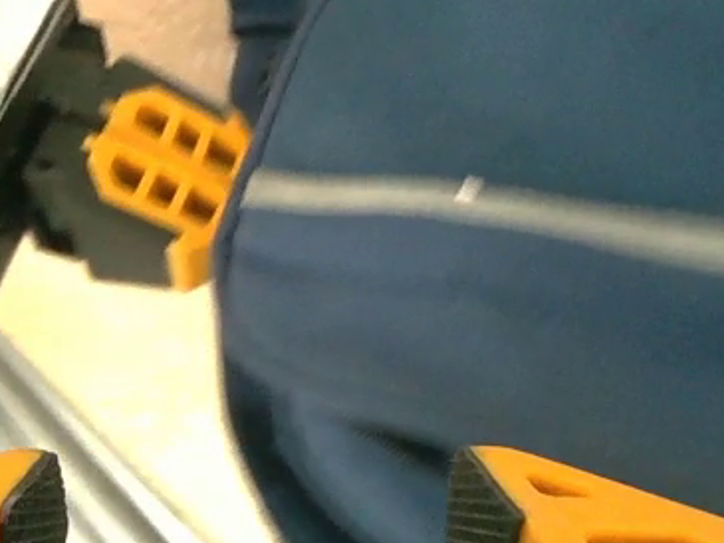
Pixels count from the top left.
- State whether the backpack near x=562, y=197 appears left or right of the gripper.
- Right.
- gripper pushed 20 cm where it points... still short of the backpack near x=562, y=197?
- Nope.
